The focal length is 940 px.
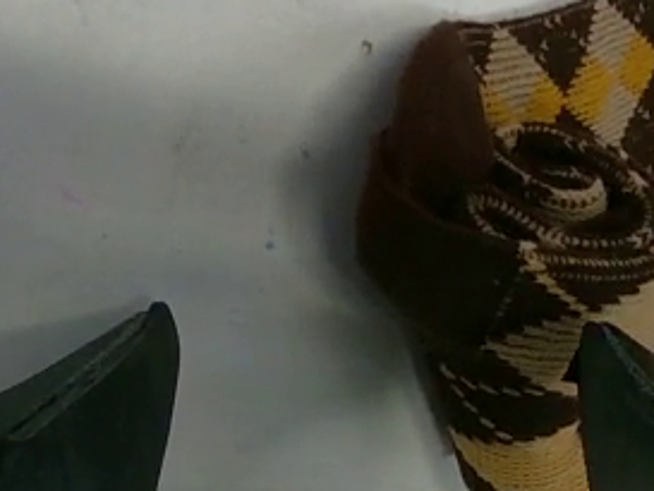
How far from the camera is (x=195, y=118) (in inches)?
6.10

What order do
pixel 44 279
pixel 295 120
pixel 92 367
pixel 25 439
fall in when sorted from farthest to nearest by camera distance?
pixel 295 120
pixel 44 279
pixel 92 367
pixel 25 439

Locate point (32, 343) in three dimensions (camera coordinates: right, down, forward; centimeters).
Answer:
(-4.4, 1.5, 14.7)

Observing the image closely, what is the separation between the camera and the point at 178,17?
0.490 ft

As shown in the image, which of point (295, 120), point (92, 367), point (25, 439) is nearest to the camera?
point (25, 439)

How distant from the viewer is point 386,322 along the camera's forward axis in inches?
7.51

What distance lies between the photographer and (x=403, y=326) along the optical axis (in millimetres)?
194

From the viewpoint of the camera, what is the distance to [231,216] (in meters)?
0.163

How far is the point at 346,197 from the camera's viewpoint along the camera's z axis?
0.177m

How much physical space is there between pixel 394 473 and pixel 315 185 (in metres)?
0.069

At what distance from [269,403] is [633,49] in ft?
0.365

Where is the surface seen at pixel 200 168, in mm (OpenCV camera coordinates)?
(-21, -13, 158)

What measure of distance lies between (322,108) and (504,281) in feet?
0.151

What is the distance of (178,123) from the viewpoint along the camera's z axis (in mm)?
153

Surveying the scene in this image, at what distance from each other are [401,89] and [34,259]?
0.233 feet

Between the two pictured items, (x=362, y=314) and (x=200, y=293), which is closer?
(x=200, y=293)

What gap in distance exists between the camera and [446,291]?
0.157m

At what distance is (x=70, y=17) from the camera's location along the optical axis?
139 millimetres

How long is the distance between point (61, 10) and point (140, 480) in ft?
0.223

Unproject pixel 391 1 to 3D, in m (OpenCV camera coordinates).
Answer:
(0.012, -0.045, 0.173)

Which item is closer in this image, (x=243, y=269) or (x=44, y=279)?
(x=44, y=279)

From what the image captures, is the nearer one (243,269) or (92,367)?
(92,367)

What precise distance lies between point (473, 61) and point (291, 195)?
4.4 cm
